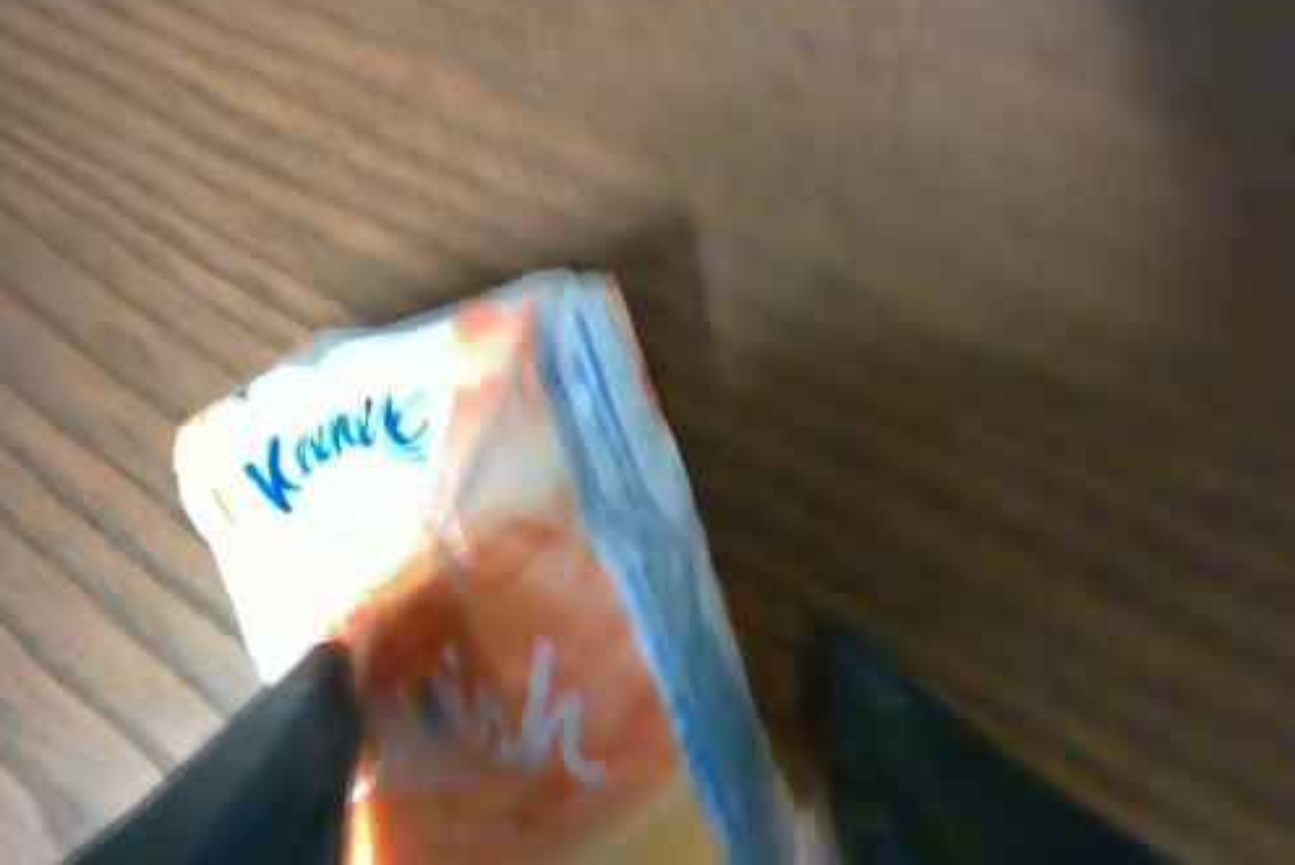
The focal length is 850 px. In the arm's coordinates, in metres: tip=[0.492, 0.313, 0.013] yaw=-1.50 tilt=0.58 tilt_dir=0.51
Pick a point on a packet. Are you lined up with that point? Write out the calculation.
Packet: pixel (437, 526)
Spot straight below the gripper: (554, 702)
Offset right in the picture ~ -0.008 m
Offset up in the picture ~ 0.021 m
Picture right, in the arm's axes = (cos(yaw), sin(yaw)) = (cos(-1.50), sin(-1.50)) = (0.071, -0.997)
Picture up, in the arm's axes = (-sin(yaw), cos(yaw)) = (0.997, 0.071)
Move = offset right * picture right + offset up * picture up = -0.008 * (0.071, -0.997) + 0.021 * (0.997, 0.071) = (0.020, 0.009) m
Target = tip + move = (0.492, 0.313) + (0.020, 0.009) = (0.512, 0.322) m
Distance to move = sqrt(0.020**2 + 0.009**2) = 0.022 m
Lined up (within 0.02 m)? 0.022 >= 0.02, so no
